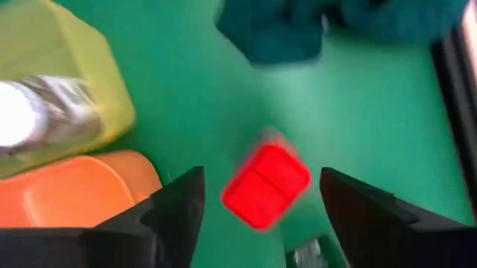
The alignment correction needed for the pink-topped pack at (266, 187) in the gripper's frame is 1.0 cm right and 4.8 cm down.
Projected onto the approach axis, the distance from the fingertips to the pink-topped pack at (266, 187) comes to 6.6 cm.
